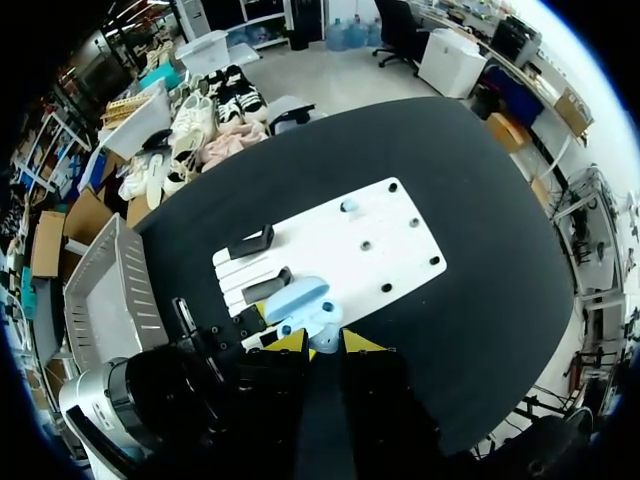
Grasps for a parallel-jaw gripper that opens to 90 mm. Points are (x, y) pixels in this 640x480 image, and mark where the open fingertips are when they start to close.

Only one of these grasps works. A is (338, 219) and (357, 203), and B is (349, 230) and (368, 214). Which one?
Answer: A

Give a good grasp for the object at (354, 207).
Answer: [[334, 208], [363, 214]]

